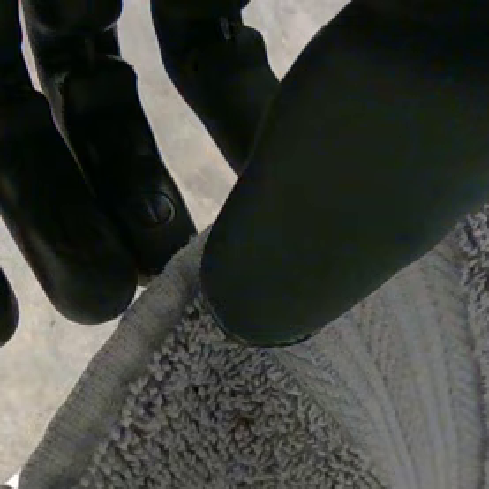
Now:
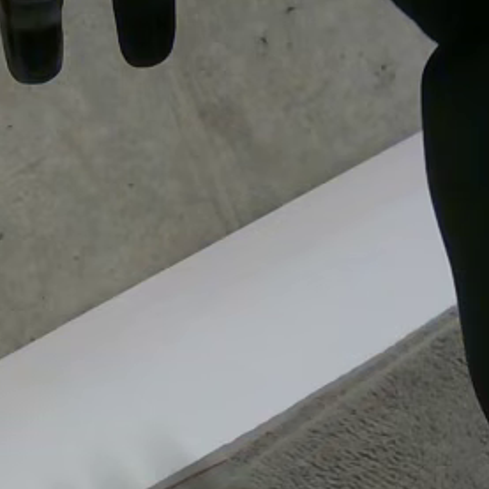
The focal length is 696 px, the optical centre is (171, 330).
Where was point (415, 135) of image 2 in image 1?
hidden
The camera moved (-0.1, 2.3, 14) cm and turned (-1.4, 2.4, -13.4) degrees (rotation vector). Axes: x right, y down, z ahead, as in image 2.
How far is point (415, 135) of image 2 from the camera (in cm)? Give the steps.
In image 1: hidden, so can't triangulate
Estimated depth ~ 72.5 cm
